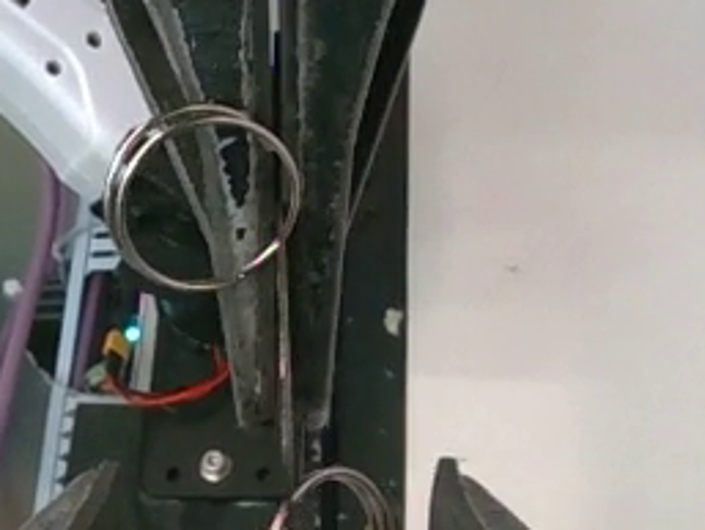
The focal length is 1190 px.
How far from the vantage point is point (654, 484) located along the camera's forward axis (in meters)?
0.505

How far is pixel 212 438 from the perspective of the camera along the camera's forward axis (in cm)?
52.0

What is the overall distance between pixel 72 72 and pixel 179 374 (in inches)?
6.70

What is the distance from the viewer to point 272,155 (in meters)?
0.146

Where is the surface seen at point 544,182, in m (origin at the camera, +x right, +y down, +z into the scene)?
(0.092, -0.039, 0.587)

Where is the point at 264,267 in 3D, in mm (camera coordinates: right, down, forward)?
(-11, 1, 151)

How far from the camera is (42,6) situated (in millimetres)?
417

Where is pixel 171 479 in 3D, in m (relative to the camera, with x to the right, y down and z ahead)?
(-0.081, 0.095, 0.514)

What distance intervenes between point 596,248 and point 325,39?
44.0 centimetres

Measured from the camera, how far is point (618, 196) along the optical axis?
1.902ft

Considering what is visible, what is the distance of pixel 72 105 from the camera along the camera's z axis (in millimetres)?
420

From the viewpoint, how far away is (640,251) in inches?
22.17

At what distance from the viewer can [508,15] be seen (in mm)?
644

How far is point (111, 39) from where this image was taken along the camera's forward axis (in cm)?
42.6

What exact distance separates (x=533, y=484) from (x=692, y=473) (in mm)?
67

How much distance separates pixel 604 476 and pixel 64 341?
0.258 meters
